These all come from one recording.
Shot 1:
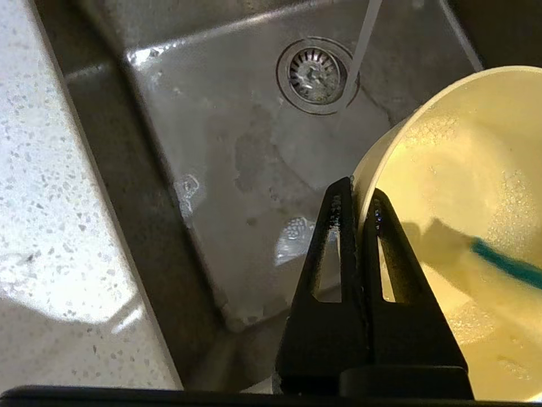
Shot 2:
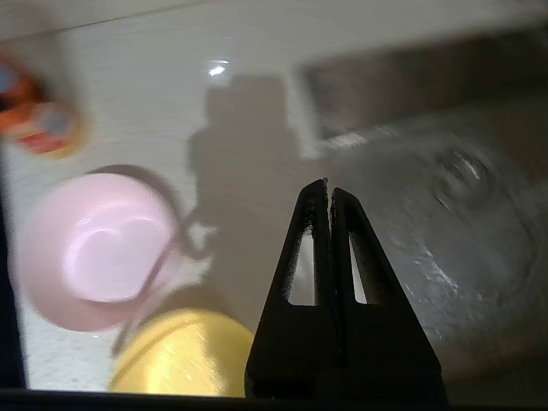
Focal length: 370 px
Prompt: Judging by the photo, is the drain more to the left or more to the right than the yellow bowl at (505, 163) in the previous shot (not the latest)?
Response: left

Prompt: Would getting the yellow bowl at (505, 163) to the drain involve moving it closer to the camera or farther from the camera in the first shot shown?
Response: farther

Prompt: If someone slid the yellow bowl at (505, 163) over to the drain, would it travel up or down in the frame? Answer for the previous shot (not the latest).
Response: up

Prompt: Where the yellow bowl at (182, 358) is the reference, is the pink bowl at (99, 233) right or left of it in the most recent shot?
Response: left

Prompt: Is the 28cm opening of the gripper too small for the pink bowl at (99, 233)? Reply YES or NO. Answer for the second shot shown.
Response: NO

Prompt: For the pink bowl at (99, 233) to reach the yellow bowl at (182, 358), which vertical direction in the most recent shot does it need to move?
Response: down

